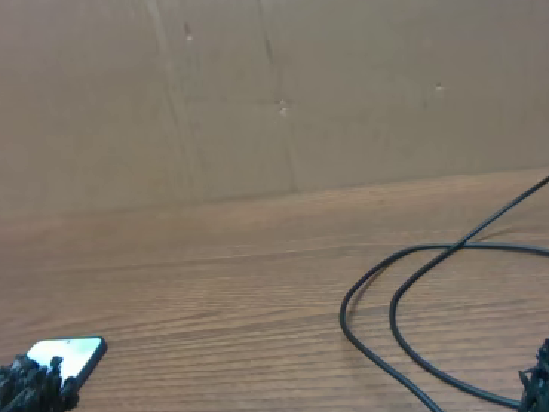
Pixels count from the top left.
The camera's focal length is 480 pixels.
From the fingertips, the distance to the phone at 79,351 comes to 15.3 inches.
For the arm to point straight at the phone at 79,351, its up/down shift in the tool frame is 8.6 inches down.
